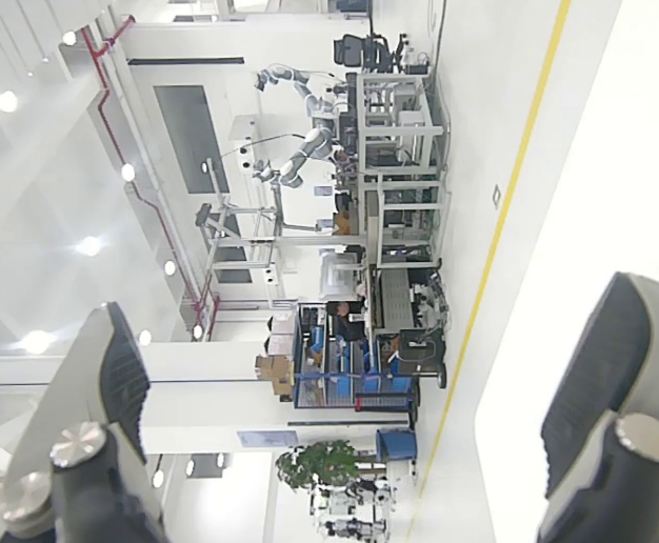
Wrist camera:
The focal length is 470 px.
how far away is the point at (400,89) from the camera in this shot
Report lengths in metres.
4.84 metres from the camera.
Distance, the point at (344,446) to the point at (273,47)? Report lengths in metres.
Looks like 6.32 metres.
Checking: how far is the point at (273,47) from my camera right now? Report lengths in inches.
I'd say 305 inches.
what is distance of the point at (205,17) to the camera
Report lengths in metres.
8.04 metres.
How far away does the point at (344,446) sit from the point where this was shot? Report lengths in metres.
Looks like 6.33 metres.
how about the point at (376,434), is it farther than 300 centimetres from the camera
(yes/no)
Yes
